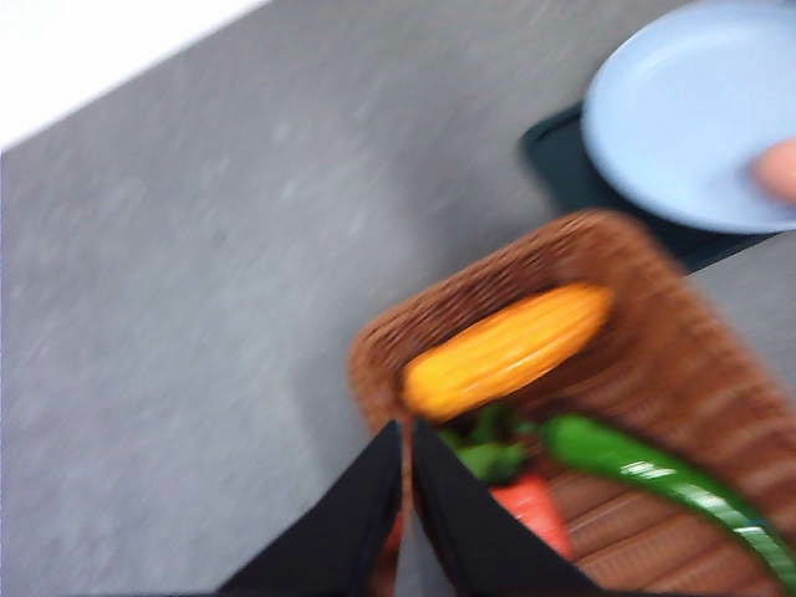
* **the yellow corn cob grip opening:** 0.05 m
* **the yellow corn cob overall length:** 0.15 m
